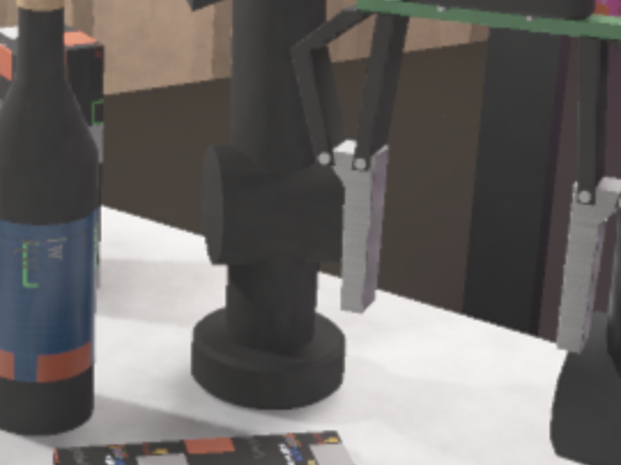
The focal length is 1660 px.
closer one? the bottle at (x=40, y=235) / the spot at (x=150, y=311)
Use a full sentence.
Between the bottle at (x=40, y=235) and the spot at (x=150, y=311), the one more in the foreground is the bottle at (x=40, y=235).

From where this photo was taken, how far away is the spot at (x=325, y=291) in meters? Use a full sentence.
The estimated depth of the spot at (x=325, y=291) from the camera is 1.35 m.

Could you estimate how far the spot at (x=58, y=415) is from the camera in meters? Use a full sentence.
The spot at (x=58, y=415) appears at a camera distance of 1.10 m.

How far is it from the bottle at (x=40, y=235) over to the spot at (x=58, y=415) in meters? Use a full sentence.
From the bottle at (x=40, y=235) to the spot at (x=58, y=415) it is 0.13 m.

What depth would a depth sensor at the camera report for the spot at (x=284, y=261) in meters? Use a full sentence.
The spot at (x=284, y=261) appears at a camera distance of 1.14 m.

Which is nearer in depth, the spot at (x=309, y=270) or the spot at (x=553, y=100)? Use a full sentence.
When the spot at (x=309, y=270) and the spot at (x=553, y=100) are compared by distance to the camera, the closer is the spot at (x=309, y=270).

